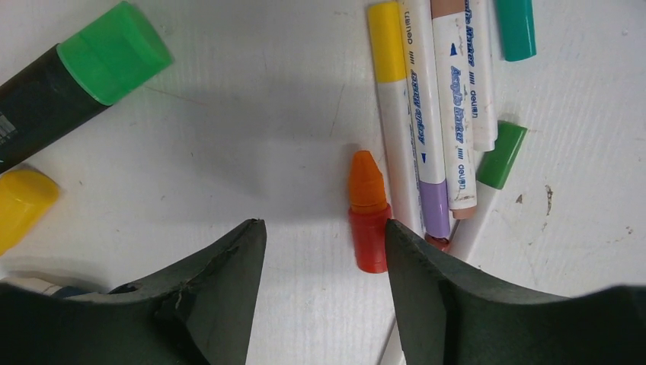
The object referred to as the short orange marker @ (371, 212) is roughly 5.7cm long.
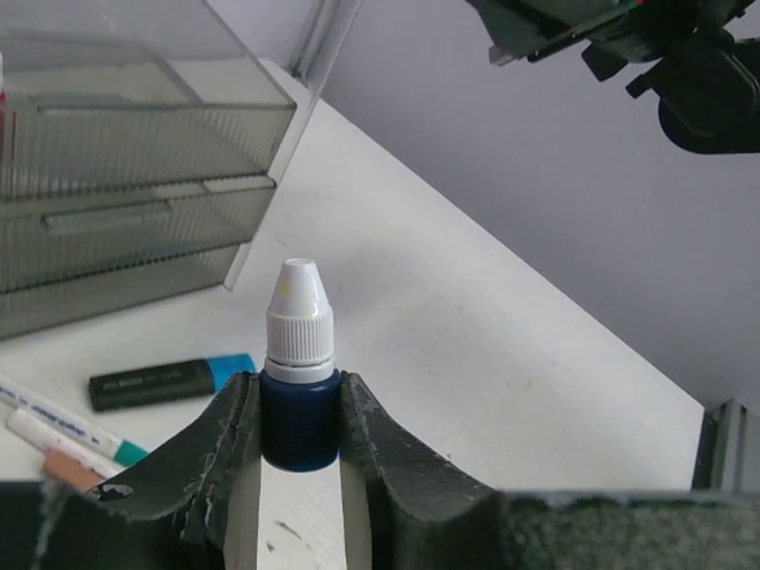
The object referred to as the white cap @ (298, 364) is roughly 2.8cm long.
